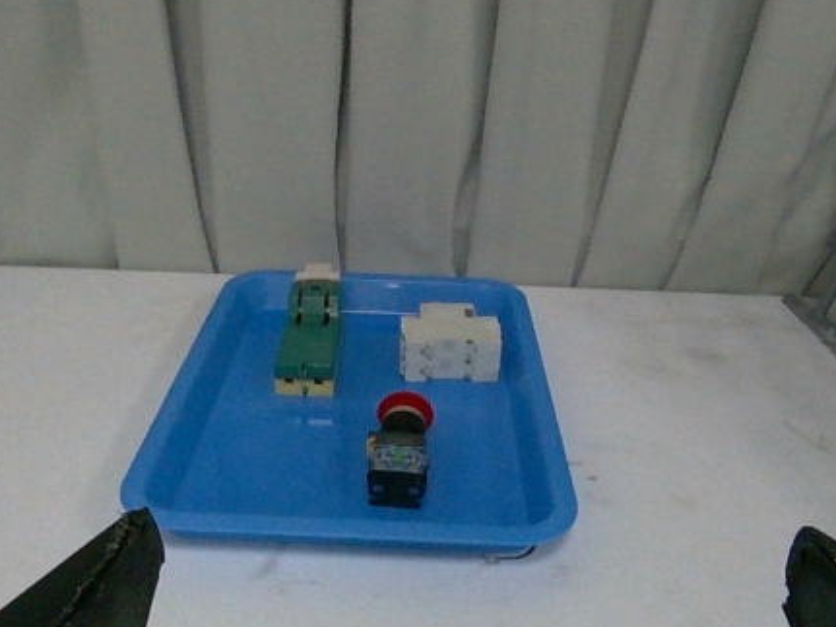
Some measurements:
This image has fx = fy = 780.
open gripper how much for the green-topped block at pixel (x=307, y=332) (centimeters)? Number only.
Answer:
4.5
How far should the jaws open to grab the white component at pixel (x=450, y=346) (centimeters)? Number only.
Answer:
7.7
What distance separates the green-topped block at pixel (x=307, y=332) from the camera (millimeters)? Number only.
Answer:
601
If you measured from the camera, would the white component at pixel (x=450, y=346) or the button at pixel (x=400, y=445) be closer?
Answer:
button
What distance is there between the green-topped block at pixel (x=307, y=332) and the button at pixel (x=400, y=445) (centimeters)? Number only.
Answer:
16.1
